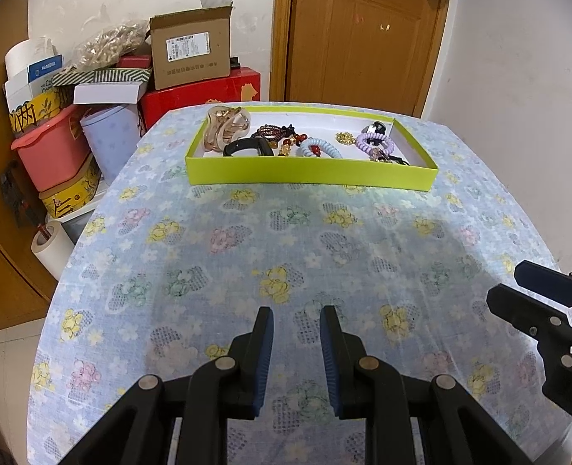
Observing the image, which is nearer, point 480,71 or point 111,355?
point 111,355

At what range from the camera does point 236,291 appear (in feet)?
0.575

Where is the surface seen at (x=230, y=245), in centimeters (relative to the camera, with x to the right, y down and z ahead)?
(-4.5, 1.0, 20.4)

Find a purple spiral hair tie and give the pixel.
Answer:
(374,142)

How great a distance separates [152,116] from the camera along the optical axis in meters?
0.680

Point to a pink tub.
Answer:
(49, 149)

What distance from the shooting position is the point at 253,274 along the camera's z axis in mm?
186

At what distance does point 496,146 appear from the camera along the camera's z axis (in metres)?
0.917

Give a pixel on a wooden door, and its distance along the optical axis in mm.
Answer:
(362, 36), 831 mm

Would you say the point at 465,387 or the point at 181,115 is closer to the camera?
the point at 465,387

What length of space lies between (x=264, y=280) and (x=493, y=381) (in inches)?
7.88

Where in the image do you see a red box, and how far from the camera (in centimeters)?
(199, 99), 71.6 centimeters

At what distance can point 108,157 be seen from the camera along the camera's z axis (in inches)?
24.41

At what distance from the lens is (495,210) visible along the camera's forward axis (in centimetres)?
26.6

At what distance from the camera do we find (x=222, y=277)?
0.183 meters

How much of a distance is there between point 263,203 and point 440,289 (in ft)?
0.581

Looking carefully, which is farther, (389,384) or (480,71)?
(480,71)

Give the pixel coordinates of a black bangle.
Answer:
(249, 143)

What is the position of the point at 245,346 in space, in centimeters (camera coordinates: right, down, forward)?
(-1.4, 4.0, 8.3)

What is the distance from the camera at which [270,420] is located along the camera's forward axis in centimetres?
11.6

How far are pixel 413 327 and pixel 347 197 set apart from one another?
0.472 ft

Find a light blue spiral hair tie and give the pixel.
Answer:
(320, 149)

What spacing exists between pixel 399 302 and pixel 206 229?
168 millimetres
